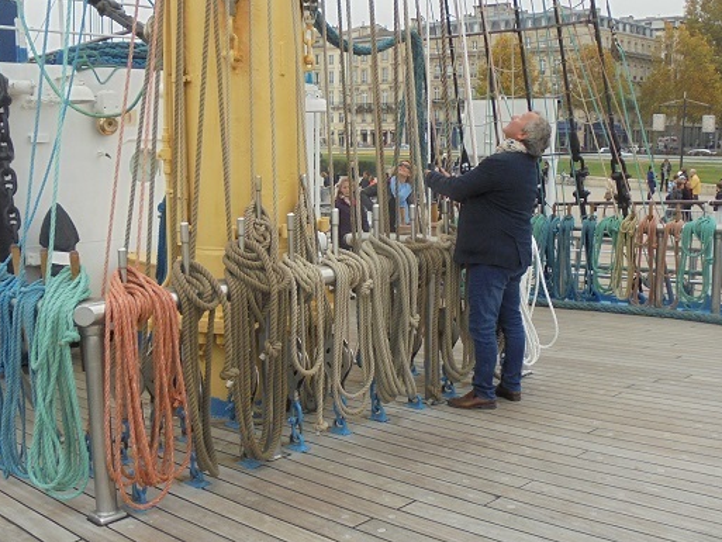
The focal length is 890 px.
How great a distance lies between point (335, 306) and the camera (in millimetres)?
3795

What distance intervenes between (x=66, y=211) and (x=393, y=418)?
2.96 m

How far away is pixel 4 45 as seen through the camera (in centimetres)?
668

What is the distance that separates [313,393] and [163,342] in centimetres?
121

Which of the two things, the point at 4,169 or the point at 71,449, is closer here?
the point at 71,449

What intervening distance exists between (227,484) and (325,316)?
2.68 ft

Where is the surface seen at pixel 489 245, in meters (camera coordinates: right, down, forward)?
(0.61, -0.12, 4.22)

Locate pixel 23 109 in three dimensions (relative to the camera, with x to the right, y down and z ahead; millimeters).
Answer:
(-2196, -1052, 5713)

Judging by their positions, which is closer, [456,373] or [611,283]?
[456,373]

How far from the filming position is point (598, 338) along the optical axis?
6.27 metres

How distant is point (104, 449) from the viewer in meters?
3.04

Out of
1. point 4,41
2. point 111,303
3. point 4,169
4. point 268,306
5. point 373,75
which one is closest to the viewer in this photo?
point 111,303

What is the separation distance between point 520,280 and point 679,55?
48.6 metres

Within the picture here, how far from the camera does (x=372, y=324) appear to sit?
13.4 feet

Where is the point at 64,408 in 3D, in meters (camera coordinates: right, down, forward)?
(-1.07, 0.50, 3.17)

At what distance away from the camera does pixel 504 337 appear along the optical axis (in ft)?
14.9

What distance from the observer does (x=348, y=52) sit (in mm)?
4212

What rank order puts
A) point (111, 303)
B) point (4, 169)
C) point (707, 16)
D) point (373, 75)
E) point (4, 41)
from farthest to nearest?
1. point (707, 16)
2. point (4, 41)
3. point (4, 169)
4. point (373, 75)
5. point (111, 303)

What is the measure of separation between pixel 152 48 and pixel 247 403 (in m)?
1.44

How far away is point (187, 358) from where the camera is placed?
3.26 meters

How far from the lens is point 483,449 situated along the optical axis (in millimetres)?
3788

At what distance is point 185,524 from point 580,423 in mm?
1998

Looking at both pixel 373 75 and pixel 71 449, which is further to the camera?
pixel 373 75
